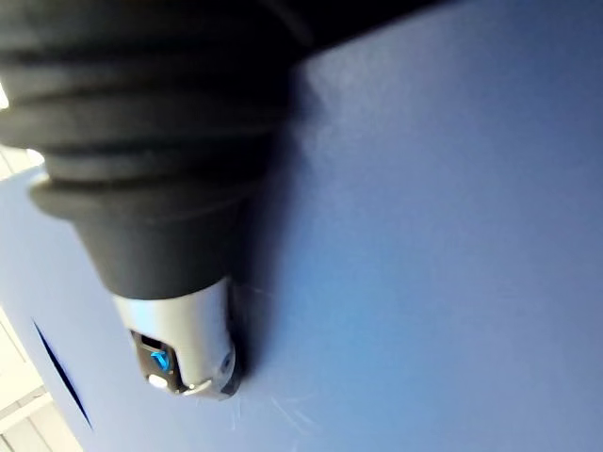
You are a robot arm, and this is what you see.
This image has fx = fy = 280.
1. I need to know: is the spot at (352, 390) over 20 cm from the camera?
nope
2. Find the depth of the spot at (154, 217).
Close to 6.7 cm.
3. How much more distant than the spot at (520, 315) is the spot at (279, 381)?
Something like 4.1 cm.
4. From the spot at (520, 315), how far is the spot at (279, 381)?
~7.8 cm
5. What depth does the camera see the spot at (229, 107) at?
Around 6.2 cm.
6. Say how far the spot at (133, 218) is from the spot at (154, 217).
The distance is about 0.5 cm.
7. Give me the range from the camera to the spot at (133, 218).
Roughly 6.7 cm from the viewpoint.
